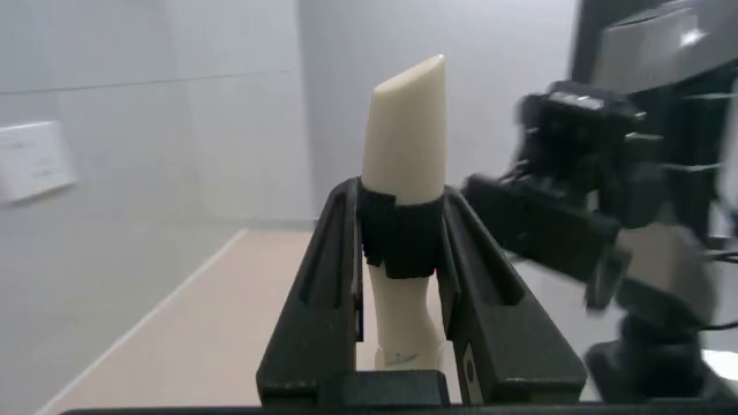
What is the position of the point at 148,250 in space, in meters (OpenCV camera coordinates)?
(-0.384, 0.068, 0.650)

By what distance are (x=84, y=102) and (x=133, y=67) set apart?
109 millimetres

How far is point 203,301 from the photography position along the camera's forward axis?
0.73 metres

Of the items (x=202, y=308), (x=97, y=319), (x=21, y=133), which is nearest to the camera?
(x=21, y=133)

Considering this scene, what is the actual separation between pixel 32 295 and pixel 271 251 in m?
0.48

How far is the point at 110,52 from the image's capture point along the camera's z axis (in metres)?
0.54

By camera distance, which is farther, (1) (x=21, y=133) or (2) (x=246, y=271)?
(2) (x=246, y=271)

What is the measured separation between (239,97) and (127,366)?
60.4cm

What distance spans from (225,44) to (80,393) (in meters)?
0.69

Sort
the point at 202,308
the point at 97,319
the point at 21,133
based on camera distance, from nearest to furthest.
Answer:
the point at 21,133 → the point at 97,319 → the point at 202,308

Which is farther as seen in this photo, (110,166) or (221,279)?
(221,279)

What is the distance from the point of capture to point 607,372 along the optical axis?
0.52 meters

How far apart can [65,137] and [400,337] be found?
0.56m

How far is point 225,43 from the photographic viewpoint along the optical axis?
2.666 ft

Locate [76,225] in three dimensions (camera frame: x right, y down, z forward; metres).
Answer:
(-0.401, 0.019, 0.511)

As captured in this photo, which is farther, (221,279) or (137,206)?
(221,279)

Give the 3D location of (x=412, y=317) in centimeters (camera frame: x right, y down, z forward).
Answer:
(1.4, 3.3, 11.6)

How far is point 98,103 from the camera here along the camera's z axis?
1.744 ft

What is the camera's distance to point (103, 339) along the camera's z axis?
568 millimetres

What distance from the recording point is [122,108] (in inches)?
22.58

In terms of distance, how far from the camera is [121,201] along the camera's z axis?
58.4 centimetres

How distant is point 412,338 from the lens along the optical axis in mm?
120

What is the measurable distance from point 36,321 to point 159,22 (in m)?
0.49
